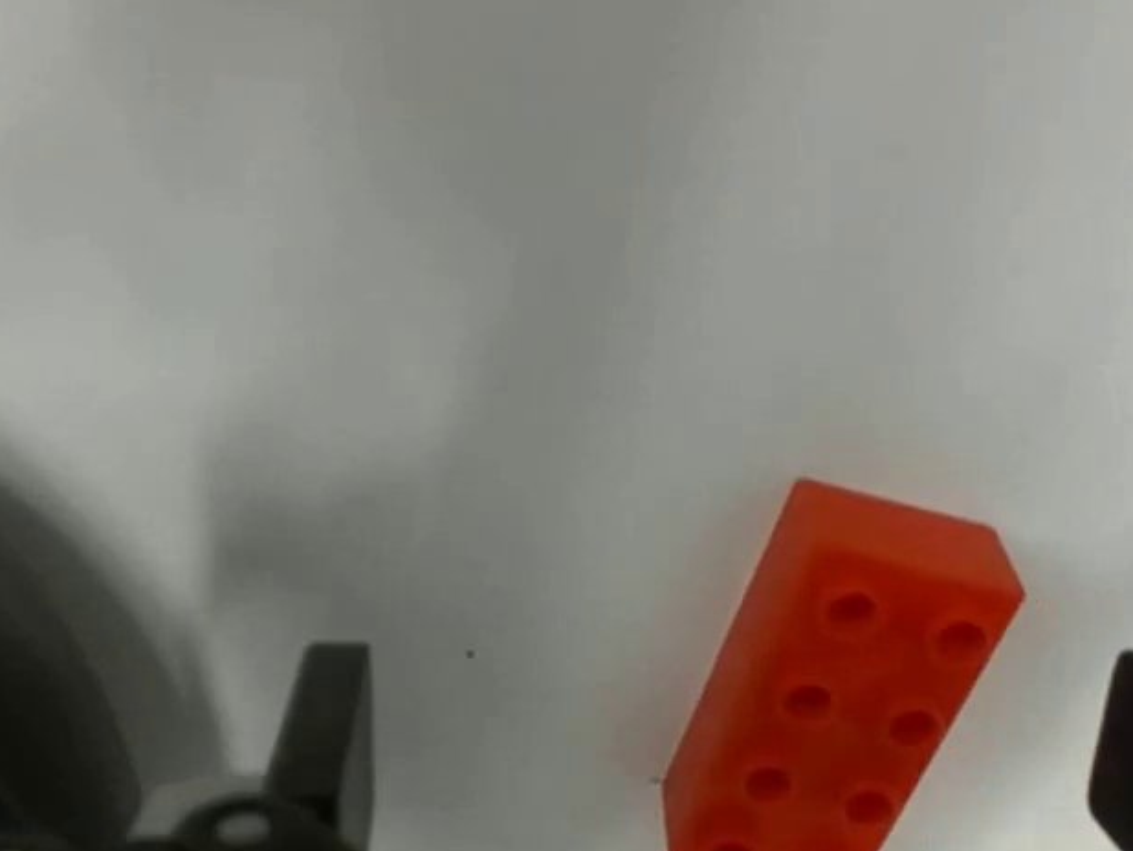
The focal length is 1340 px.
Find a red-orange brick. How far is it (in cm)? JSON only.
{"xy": [855, 688], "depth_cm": 19.4}
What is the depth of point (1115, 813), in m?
0.157
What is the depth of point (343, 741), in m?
0.131
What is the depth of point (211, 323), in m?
0.192
